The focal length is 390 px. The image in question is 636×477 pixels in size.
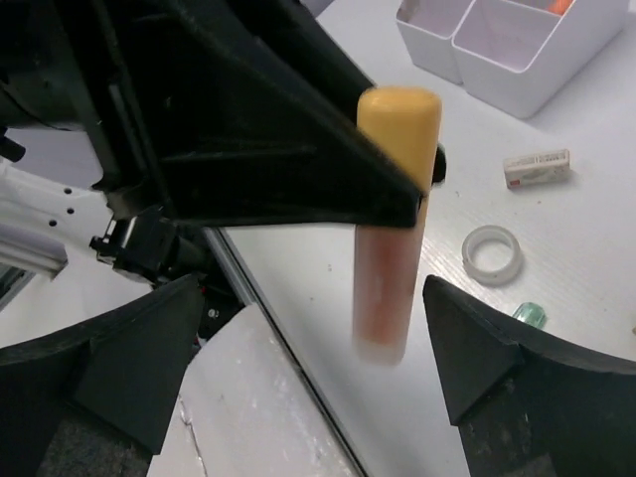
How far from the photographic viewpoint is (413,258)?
131 mm

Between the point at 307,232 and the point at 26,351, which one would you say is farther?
the point at 307,232

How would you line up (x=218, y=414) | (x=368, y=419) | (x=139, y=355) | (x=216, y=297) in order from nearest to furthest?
(x=139, y=355)
(x=368, y=419)
(x=218, y=414)
(x=216, y=297)

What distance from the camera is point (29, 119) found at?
159 mm

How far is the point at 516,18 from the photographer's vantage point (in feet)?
1.208

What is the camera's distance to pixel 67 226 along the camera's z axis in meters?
0.387

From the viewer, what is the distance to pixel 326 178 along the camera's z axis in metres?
0.113

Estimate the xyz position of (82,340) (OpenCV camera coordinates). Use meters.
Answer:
(-0.053, 0.023, 0.084)

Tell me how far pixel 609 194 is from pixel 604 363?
34.2 cm

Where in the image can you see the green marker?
(529, 314)

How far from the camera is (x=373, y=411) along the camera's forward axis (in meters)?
0.357

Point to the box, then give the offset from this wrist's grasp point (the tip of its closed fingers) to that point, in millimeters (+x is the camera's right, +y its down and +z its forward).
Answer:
(517, 83), offset (186, -162, 216)

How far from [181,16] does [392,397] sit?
1.120 ft

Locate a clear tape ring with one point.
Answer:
(494, 253)

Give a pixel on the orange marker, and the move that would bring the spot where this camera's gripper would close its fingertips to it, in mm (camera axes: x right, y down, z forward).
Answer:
(384,268), offset (25, -8, -19)

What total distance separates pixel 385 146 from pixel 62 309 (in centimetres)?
73.0

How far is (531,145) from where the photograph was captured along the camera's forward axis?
1.283ft

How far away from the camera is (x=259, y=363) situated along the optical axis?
0.428 metres

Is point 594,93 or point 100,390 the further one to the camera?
point 594,93

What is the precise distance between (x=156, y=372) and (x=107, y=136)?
0.237ft

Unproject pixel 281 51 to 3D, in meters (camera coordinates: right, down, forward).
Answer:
(-0.015, -0.062, 0.131)
